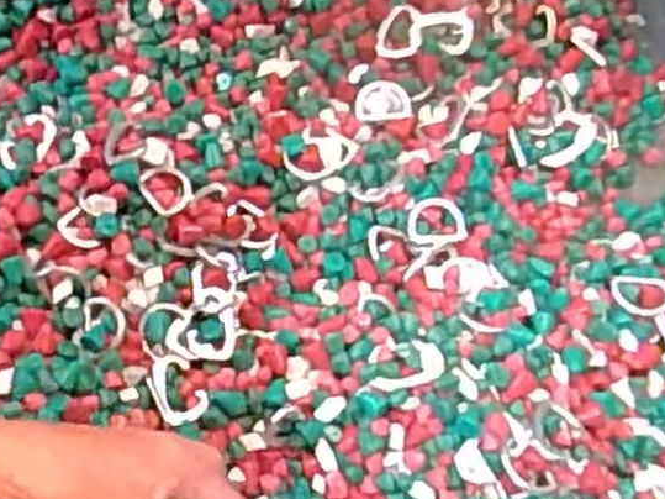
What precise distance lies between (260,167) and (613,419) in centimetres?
24.5

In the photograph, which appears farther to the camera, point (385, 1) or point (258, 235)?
point (385, 1)

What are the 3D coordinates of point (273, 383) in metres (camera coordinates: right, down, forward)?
(-0.032, 0.073, 0.533)

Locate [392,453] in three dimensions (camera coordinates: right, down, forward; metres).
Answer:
(0.032, 0.109, 0.529)

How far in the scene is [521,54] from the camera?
0.656m

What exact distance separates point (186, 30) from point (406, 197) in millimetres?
188

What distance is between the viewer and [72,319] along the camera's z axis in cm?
53.8

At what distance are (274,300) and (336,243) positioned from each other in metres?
0.052

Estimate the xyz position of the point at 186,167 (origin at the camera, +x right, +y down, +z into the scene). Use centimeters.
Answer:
(-8.5, -4.8, 57.3)

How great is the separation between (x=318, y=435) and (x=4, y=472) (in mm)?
219

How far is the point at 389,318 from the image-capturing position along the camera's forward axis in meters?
0.554

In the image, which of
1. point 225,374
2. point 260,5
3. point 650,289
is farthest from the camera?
point 260,5

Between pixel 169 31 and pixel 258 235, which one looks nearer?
pixel 258 235

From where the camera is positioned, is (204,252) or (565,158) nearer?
(204,252)

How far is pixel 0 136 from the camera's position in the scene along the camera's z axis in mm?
602

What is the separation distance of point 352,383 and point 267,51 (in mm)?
232

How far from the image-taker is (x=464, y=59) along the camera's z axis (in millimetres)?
655

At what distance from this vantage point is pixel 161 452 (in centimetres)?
39.1

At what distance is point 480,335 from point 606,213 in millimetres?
135

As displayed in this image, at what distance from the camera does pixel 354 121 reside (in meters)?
0.622

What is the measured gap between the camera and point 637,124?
0.664m

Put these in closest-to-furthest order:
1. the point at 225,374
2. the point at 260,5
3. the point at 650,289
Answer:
the point at 225,374
the point at 650,289
the point at 260,5

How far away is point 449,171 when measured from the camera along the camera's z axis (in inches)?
24.06
